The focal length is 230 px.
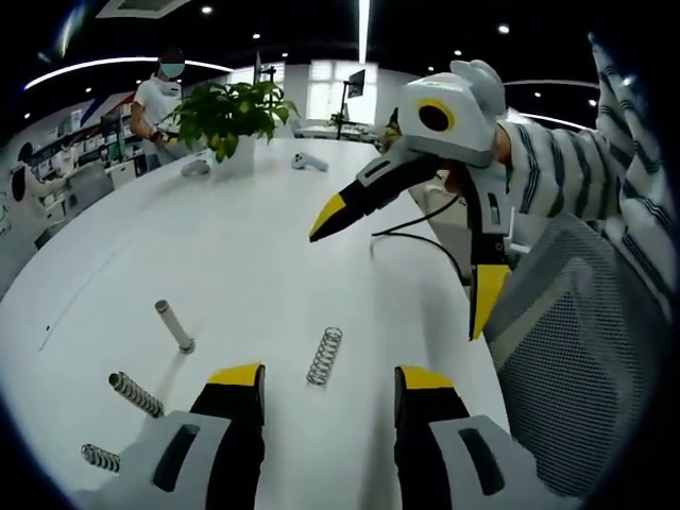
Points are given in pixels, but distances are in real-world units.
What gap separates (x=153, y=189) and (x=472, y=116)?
0.84m

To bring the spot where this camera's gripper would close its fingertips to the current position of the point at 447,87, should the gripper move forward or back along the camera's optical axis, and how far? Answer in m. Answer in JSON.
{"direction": "back", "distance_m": 0.020}

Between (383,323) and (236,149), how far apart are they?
0.63 meters

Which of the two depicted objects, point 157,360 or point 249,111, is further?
point 249,111

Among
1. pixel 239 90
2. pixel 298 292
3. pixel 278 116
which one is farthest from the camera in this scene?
pixel 278 116

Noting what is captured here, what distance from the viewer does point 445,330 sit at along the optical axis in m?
0.21

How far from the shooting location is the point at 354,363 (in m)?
0.17

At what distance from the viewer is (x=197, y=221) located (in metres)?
0.36

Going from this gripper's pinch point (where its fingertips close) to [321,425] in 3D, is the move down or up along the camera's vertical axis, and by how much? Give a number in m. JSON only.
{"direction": "down", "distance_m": 0.055}

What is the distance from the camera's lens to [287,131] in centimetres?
305.6

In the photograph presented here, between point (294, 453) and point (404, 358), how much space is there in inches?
4.74

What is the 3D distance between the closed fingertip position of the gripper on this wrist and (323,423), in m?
0.06

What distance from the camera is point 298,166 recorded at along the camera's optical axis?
0.68 m

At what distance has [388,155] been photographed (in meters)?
0.19

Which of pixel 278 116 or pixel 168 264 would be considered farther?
pixel 278 116

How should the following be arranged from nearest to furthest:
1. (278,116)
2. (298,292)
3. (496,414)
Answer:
1. (496,414)
2. (298,292)
3. (278,116)

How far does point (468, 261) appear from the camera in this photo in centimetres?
85.8

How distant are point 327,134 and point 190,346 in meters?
3.46

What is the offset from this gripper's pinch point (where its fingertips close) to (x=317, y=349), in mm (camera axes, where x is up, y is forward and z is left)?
(-14, 68, 19)

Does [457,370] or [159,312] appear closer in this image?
[159,312]

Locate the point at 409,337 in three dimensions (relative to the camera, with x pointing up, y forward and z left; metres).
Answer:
(-0.070, 0.199, -0.072)

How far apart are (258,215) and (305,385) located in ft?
1.03

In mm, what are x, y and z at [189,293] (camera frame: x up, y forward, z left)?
(-33, 217, 166)

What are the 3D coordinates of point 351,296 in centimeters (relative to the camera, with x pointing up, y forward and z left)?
(-3.5, 23.9, -1.7)

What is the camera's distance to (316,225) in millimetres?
201

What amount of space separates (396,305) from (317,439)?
157 millimetres

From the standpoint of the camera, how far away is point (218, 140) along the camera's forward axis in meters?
0.48
